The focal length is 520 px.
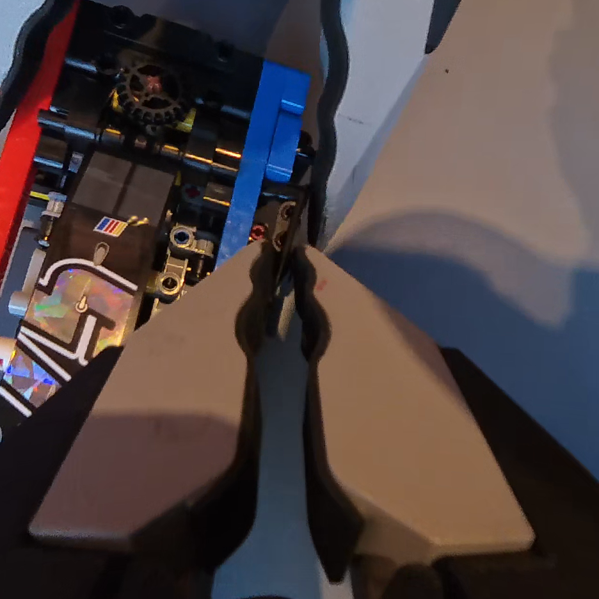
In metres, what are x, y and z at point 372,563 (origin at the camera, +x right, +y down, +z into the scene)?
(0.010, 0.036, 0.071)

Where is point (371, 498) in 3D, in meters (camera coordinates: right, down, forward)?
(0.009, 0.027, 0.069)

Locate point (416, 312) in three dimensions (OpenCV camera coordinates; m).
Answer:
(0.048, 0.006, 0.216)

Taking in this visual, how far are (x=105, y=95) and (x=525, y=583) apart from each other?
15.2 cm

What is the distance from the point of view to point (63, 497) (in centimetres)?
6.8

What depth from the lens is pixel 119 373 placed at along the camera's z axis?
8.8cm

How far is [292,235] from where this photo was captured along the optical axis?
150 mm

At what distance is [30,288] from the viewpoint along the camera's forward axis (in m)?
0.144

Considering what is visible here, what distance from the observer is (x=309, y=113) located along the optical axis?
0.713 feet

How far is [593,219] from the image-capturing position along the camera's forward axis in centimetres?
24.7

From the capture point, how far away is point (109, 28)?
0.501 ft

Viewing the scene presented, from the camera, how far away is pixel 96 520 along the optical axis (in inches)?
2.58

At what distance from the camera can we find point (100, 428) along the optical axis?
3.06 inches
